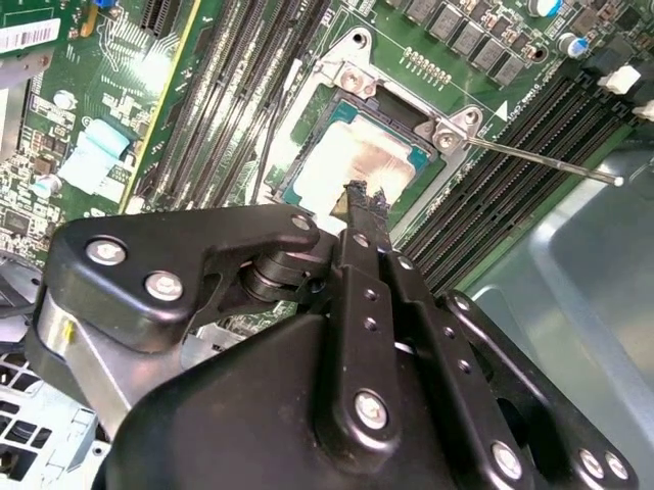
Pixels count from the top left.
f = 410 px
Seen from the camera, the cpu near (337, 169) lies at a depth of 7 inches.
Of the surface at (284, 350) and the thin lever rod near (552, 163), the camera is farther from the thin lever rod near (552, 163).
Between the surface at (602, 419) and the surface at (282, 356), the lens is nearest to the surface at (282, 356).
